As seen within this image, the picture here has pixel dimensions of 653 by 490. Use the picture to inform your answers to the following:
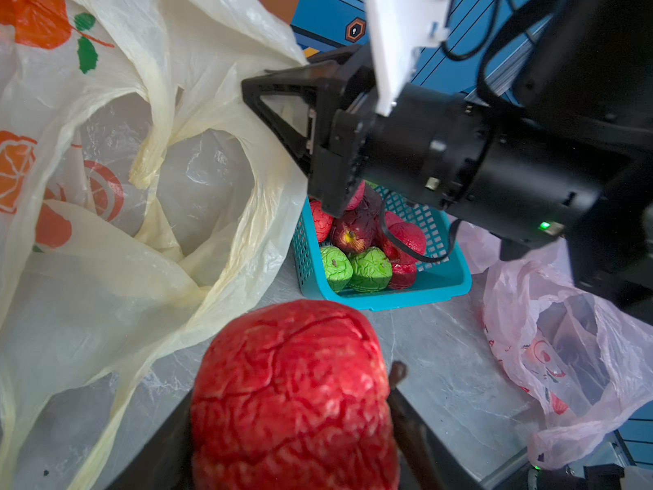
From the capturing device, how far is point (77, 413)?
22.5cm

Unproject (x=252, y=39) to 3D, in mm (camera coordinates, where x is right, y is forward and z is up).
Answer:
(-46, 164, 119)

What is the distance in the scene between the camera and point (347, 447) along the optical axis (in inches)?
2.75

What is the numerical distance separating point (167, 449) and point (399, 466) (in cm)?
6.0

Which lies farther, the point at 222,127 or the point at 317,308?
the point at 222,127

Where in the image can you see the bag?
(82,272)

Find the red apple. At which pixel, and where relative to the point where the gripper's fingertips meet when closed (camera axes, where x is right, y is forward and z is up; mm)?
[294, 382], offset (2, -25, 16)

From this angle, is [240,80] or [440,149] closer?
[440,149]

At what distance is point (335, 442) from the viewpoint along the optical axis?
0.227ft

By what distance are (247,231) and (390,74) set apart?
14.6 centimetres

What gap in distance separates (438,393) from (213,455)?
0.464 metres

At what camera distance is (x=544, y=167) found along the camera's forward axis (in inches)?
5.54

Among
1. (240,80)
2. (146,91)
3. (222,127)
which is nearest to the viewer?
(146,91)

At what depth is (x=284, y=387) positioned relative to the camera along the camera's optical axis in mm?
70

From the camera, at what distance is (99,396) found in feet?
0.778

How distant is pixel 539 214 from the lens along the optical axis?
14.6cm

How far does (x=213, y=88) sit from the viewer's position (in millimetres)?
187

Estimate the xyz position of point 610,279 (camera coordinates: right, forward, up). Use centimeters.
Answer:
(13.5, 14.8, -1.5)

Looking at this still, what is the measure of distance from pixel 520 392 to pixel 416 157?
1.919 ft
